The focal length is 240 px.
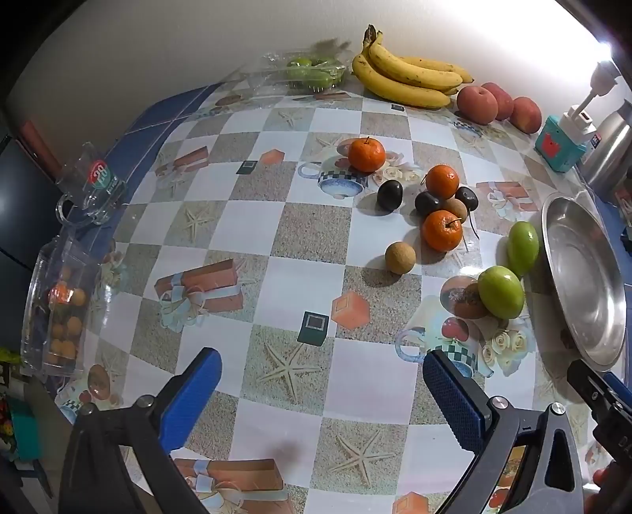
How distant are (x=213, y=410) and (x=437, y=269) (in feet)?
0.737

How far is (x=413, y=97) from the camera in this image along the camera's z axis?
0.914 feet

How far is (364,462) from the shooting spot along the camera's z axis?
142 millimetres

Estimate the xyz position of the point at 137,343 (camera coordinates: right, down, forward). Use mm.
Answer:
(-184, 66, 187)

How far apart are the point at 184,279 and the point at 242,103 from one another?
1.078ft

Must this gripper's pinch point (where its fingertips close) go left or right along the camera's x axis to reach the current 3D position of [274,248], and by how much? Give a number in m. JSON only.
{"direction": "left", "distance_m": 0.041}

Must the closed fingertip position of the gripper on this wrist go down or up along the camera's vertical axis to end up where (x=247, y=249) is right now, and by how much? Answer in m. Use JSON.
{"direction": "up", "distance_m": 0.061}

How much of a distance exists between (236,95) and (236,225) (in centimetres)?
33.4

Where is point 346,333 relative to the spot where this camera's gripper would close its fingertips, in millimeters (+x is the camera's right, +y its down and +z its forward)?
(20, 7, 50)

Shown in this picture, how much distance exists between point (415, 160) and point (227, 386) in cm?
30.1

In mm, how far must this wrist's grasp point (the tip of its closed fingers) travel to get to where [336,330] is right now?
53

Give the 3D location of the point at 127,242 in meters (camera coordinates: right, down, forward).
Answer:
(-0.246, -0.046, 0.235)

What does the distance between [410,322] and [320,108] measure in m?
0.312

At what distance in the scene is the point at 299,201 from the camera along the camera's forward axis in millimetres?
232

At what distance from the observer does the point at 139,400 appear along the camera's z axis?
60 mm

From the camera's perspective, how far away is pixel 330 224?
0.219 metres

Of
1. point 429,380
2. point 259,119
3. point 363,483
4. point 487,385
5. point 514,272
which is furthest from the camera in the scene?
point 259,119

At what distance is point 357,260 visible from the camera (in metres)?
0.204

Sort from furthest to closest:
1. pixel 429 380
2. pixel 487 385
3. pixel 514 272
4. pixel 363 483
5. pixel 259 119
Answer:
pixel 259 119 → pixel 514 272 → pixel 487 385 → pixel 363 483 → pixel 429 380

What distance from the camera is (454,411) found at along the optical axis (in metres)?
0.074

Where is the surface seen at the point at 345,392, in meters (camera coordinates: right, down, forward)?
(0.019, 0.084, 0.164)

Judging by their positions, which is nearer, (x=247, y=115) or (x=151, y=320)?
(x=151, y=320)

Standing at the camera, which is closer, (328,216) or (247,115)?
(328,216)

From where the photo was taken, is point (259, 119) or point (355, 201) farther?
point (259, 119)

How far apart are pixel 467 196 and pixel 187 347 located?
0.986ft

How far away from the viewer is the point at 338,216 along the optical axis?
0.222m

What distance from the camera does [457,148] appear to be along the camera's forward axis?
251 mm
